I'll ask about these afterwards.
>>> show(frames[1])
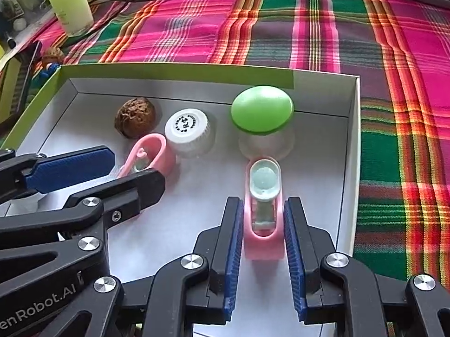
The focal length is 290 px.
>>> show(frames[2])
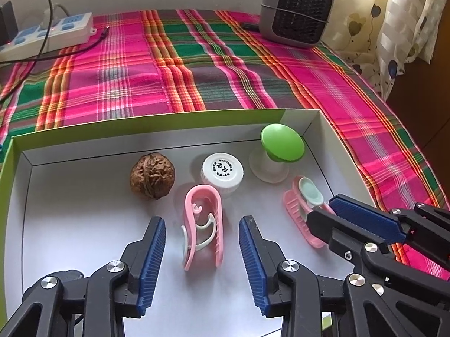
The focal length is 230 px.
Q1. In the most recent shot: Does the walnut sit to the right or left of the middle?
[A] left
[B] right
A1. A

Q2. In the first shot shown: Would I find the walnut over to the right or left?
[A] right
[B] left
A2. B

